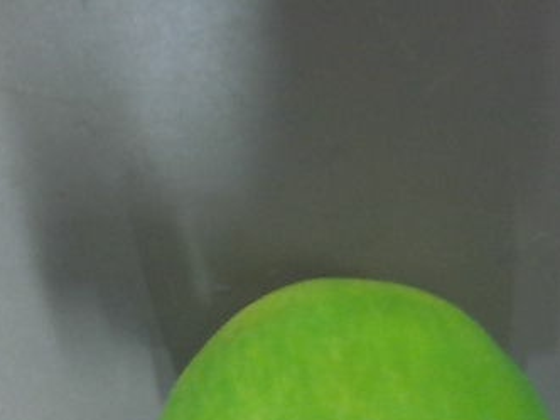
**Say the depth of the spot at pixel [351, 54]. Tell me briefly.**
The spot at pixel [351, 54] is at a depth of 149mm.

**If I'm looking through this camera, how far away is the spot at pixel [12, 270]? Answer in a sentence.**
Seen from the camera, the spot at pixel [12, 270] lies at a depth of 167mm.

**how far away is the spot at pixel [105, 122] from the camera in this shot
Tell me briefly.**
The depth of the spot at pixel [105, 122] is 155mm.

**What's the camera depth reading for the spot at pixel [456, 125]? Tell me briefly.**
The spot at pixel [456, 125] sits 153mm from the camera.

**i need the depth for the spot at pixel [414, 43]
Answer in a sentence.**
The camera sees the spot at pixel [414, 43] at a depth of 148mm.

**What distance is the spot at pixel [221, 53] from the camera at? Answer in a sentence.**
Relative to the camera, the spot at pixel [221, 53] sits at a depth of 149mm.

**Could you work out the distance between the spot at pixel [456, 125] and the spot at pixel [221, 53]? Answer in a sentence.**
A straight line from the spot at pixel [456, 125] to the spot at pixel [221, 53] would be 48mm long.

